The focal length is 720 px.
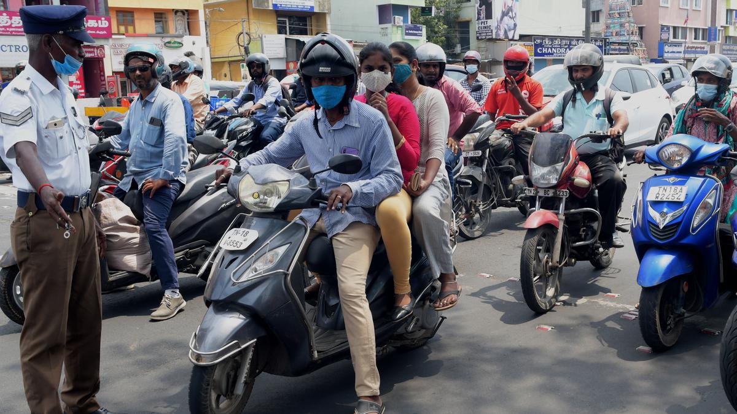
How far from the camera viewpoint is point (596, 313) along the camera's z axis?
17.1 ft

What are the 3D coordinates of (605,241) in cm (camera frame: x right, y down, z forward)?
(190, 28, 579)

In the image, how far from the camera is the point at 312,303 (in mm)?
4023

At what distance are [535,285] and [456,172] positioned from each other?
2435mm

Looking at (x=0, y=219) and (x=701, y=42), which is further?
(x=701, y=42)

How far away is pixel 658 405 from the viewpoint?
3709 millimetres

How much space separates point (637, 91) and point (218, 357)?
37.2ft

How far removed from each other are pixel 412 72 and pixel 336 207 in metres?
1.68

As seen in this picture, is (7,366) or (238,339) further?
(7,366)

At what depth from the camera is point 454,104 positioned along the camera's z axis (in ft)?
22.1

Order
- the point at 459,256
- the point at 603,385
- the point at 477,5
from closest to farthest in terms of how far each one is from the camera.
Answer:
1. the point at 603,385
2. the point at 459,256
3. the point at 477,5

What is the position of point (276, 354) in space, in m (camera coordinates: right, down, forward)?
(-0.45, 0.73, 3.55)

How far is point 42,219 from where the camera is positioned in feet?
10.8

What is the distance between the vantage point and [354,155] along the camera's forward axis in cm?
341

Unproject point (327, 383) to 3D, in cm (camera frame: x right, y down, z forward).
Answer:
(-23, 101, 411)

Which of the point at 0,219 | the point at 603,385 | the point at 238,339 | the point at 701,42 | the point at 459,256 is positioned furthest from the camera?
the point at 701,42

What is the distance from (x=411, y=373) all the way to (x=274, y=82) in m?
5.83

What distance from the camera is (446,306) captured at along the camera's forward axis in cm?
422

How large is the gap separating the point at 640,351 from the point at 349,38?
150 ft

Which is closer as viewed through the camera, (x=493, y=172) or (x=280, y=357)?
(x=280, y=357)

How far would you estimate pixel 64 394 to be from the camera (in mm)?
3605

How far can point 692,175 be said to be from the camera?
4.46 metres

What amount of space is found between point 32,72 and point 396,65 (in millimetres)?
2235
